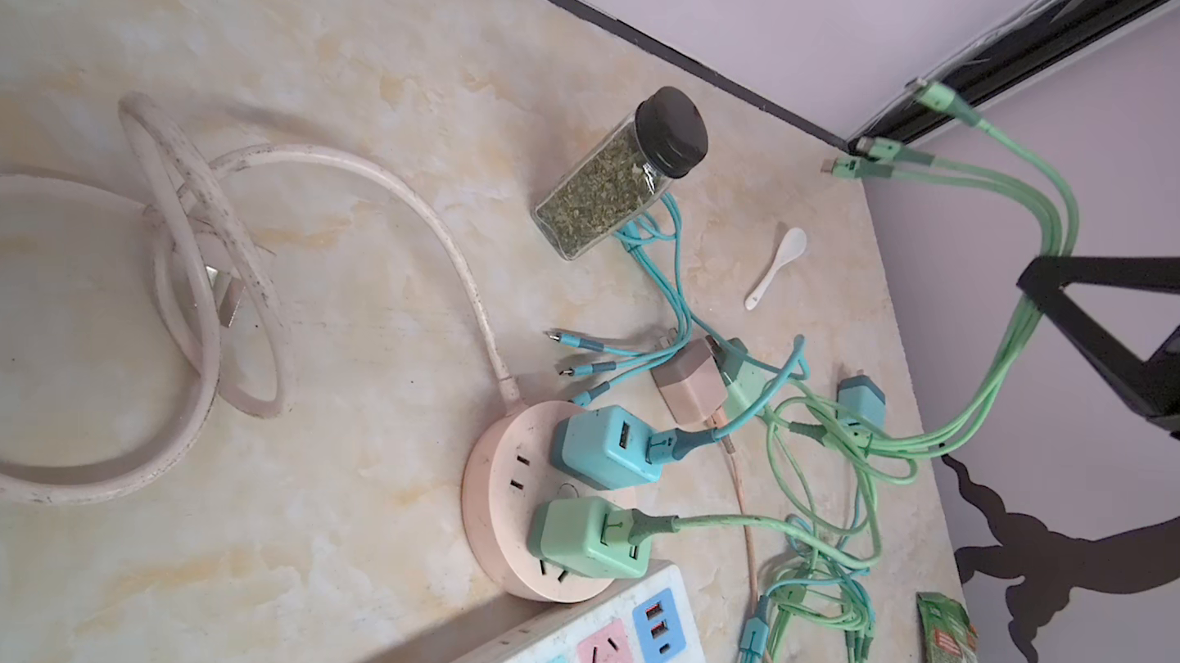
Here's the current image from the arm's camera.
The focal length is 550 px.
**Question:** Scanning this photo from top to bottom, which of the herb jar or the green adapter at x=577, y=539 do you reach last?
**Answer:** The green adapter.

**Question:** Cropping in from just one edge, from which edge, bottom or top, would the green adapter survive longer than the herb jar?
**Answer:** Top.

